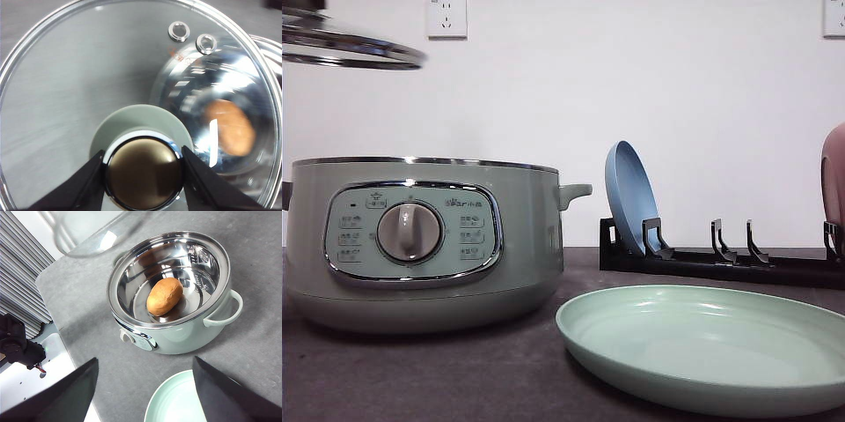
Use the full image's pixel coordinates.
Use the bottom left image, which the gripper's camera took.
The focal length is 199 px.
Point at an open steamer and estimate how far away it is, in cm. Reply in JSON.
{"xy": [176, 330], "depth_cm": 33.2}
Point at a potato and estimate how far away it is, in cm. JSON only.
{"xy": [164, 295], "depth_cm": 40.2}
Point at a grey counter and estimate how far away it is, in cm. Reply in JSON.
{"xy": [264, 264], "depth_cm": 48.0}
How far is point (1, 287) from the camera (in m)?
1.328
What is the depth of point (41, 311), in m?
1.626
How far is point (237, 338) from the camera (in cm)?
41.2
